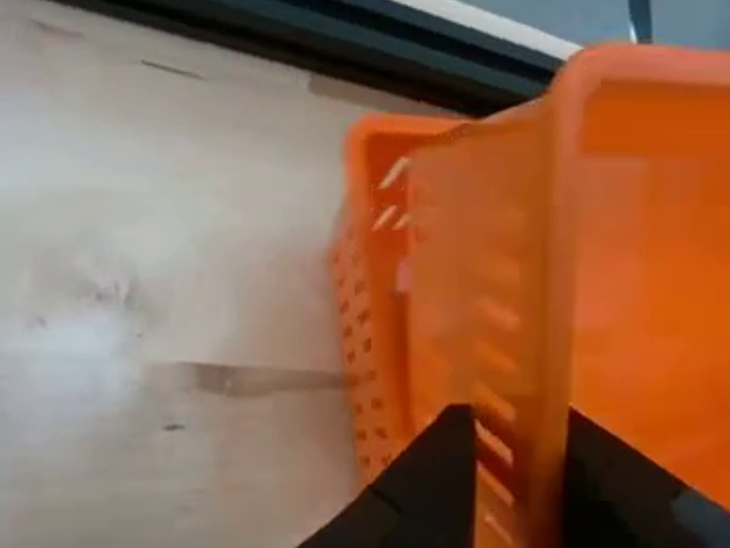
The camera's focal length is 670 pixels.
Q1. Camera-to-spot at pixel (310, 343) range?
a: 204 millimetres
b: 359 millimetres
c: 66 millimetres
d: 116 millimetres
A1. a

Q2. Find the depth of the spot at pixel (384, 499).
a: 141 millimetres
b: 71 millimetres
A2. b

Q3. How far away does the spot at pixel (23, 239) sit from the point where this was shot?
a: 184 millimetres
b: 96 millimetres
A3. a

